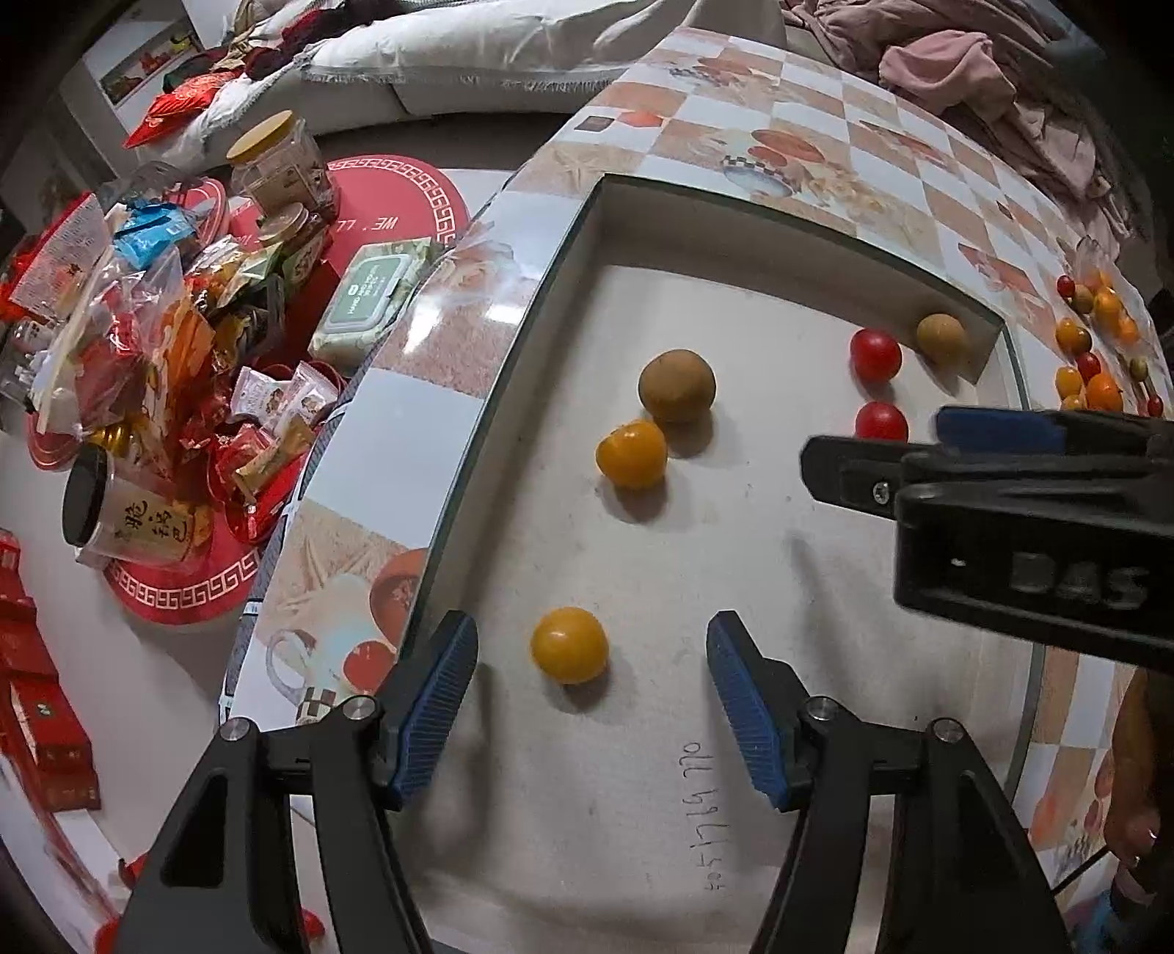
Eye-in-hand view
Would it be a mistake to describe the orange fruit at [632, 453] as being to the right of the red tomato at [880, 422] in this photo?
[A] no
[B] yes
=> B
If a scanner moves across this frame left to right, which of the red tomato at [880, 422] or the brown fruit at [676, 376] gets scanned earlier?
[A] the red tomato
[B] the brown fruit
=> B
